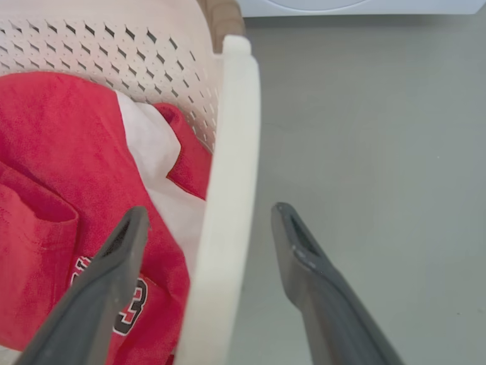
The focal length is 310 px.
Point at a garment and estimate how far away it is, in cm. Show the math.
Position in the image: (37, 194)
Edge pixels: (18, 349), (96, 84)
Apparent size = √((96 − 18)² + (349 − 84)²) = 276 px
Real size ≈ 16.3 cm
Distance from the camera = focal length × real size ÷ apparent size = 310 × 16.3 ÷ 276 = 18.3 cm
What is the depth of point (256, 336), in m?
0.203
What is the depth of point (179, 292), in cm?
18.2
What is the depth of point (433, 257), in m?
0.204
